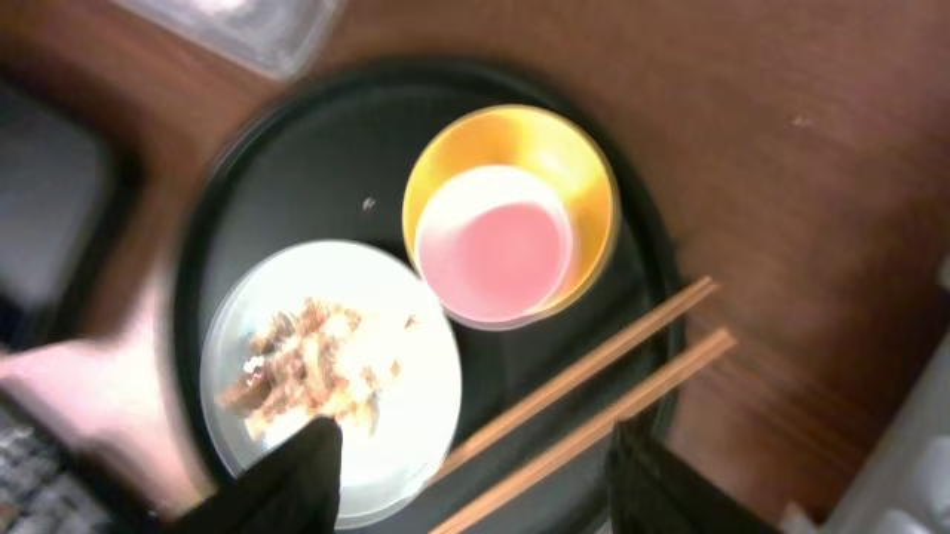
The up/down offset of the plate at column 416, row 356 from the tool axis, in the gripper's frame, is 4.7 in down.
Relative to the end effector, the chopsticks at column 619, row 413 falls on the right.
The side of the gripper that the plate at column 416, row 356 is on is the left.
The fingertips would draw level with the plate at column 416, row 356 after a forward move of 7.8 in.
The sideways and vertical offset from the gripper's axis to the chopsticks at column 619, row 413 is 3.6 in to the right and 5.3 in down.
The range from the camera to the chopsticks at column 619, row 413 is 11.7 in.
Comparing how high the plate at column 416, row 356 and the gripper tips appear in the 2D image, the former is higher.
